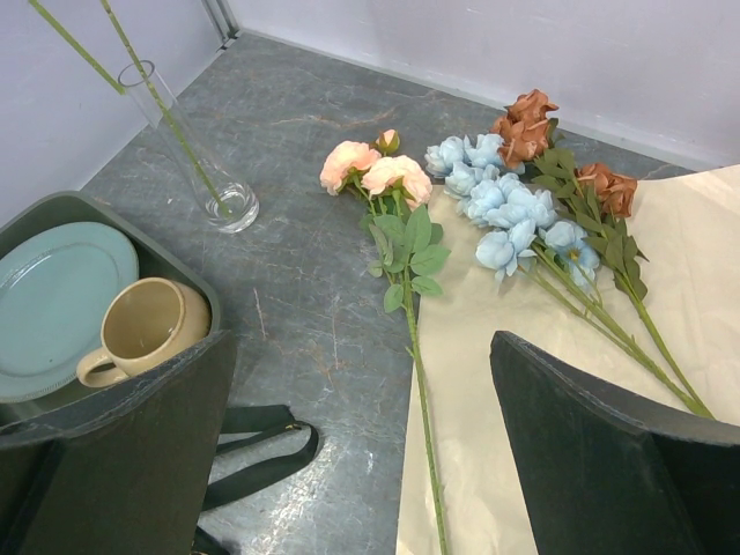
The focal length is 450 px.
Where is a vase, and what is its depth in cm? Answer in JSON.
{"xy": [229, 202], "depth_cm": 54.5}
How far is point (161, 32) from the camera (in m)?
0.73
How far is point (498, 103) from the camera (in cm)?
59.7
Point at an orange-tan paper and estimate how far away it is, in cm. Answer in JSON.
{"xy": [685, 224], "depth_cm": 46.6}
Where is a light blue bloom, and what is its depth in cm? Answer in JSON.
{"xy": [563, 237], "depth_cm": 43.9}
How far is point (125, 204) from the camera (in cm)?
62.9
